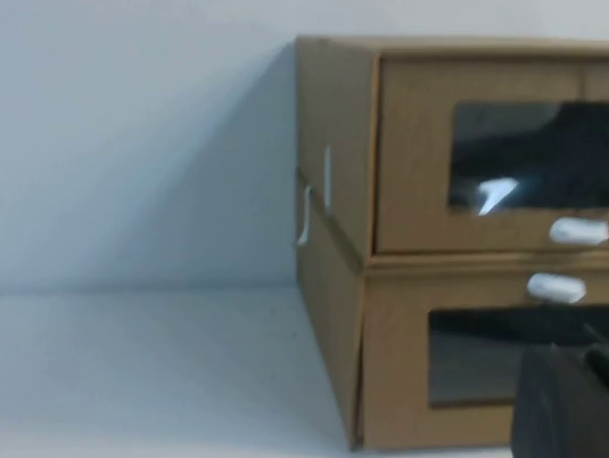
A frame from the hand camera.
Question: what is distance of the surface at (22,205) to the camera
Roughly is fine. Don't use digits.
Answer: Sixty-nine centimetres.

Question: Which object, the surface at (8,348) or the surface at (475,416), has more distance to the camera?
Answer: The surface at (8,348).

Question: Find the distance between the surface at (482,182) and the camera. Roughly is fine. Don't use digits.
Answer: Forty-one centimetres.

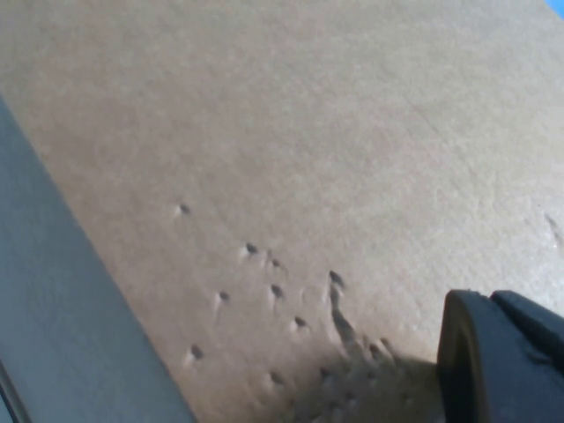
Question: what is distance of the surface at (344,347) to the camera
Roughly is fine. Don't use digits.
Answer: Eleven centimetres.

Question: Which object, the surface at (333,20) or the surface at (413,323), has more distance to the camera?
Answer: The surface at (333,20).

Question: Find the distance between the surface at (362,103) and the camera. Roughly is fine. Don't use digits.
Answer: Sixteen centimetres.

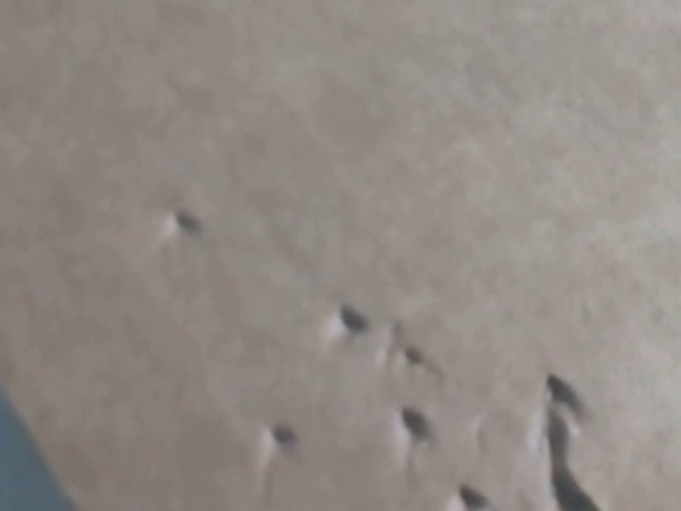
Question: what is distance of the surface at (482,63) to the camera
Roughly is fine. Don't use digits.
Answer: Fourteen centimetres.

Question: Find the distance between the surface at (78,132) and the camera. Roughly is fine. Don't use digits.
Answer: Twelve centimetres.

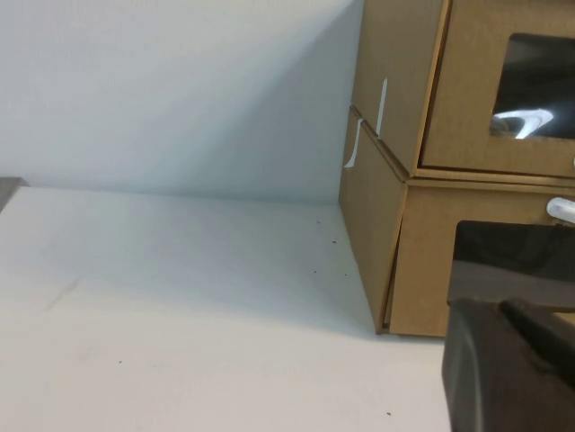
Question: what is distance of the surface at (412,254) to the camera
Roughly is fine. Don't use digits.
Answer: Forty-two centimetres.

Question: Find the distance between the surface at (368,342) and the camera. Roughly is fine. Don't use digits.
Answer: Forty-five centimetres.

